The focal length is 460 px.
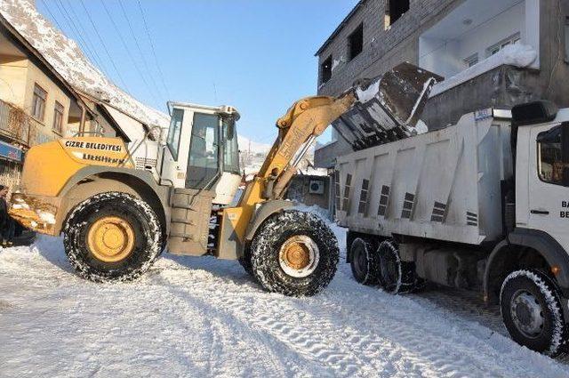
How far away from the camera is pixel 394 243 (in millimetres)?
7957

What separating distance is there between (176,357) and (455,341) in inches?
120

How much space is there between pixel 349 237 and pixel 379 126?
2.57m

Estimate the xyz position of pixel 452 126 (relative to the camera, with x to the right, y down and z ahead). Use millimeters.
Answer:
(2320, -862, 6387)

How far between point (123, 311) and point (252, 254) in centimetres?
217

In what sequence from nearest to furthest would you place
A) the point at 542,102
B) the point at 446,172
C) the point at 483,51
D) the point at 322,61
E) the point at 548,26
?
the point at 542,102, the point at 446,172, the point at 548,26, the point at 483,51, the point at 322,61

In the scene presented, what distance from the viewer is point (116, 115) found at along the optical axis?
36.2 m

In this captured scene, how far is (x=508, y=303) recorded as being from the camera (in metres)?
5.18

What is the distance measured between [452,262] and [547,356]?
6.45 feet

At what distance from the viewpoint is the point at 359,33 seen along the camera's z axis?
21250 millimetres

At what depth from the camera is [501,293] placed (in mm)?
5297

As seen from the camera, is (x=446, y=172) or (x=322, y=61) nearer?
(x=446, y=172)

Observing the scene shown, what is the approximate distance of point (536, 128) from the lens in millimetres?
5160

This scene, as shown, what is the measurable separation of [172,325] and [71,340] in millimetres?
1051

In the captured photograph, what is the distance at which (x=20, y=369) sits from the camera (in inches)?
140

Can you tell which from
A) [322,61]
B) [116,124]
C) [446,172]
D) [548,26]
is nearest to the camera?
[446,172]

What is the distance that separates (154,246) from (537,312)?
16.9 feet

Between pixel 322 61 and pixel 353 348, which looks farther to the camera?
pixel 322 61

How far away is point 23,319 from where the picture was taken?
482cm

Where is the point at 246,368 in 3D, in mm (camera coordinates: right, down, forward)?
(-320, 1521, 3906)

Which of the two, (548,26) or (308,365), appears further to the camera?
(548,26)

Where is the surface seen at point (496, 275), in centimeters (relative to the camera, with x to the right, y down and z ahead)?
(255, 104, 555)

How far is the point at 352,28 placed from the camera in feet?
69.4
